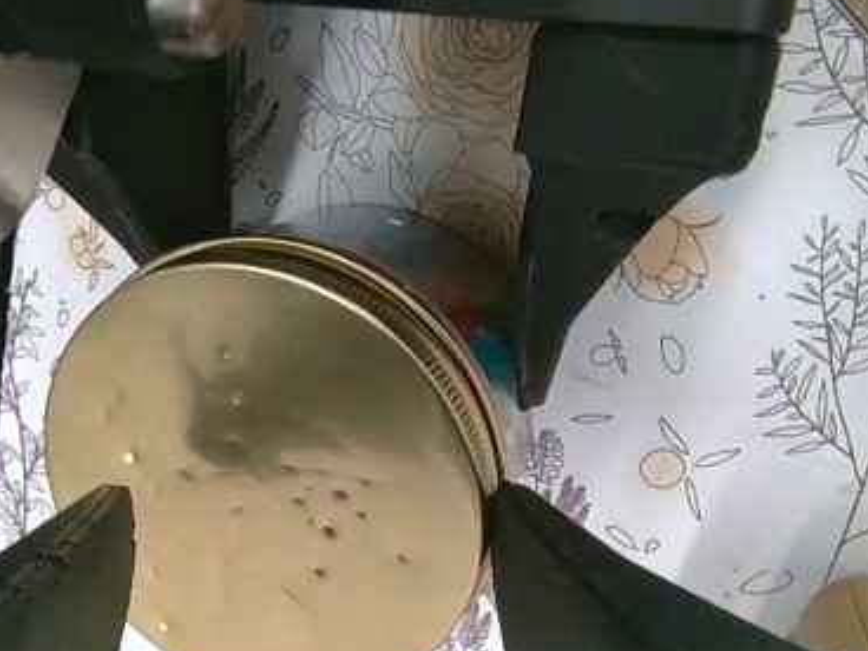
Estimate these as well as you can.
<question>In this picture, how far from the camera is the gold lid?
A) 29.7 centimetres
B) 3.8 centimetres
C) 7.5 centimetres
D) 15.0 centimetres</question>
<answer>D) 15.0 centimetres</answer>
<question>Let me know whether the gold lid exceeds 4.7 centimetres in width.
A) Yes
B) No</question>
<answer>A) Yes</answer>
